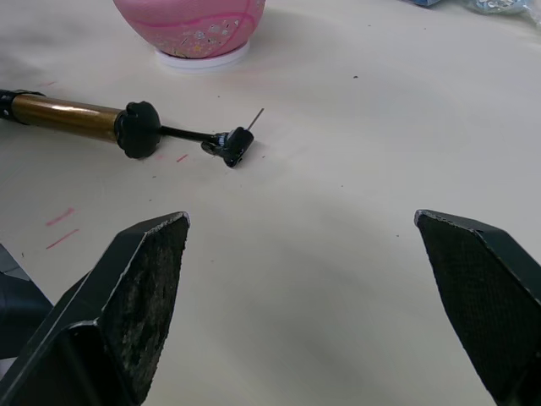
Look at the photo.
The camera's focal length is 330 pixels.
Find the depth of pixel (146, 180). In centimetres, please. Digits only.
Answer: 25.1
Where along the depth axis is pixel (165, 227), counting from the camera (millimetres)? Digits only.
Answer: 81
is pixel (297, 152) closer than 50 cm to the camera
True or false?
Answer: true
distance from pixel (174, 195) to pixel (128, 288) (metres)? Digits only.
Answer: 0.181
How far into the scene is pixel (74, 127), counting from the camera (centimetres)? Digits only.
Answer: 27.2
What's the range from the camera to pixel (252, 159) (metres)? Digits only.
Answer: 0.261
